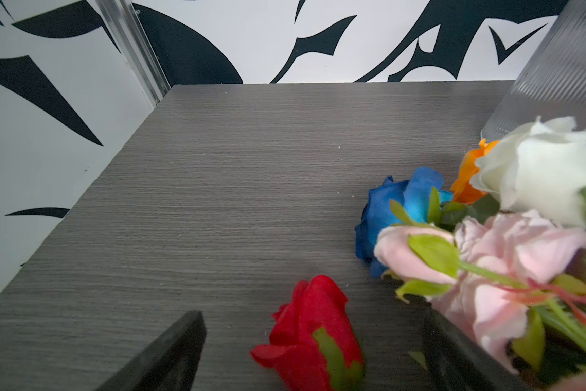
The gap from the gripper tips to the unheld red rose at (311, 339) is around 0.014 m.
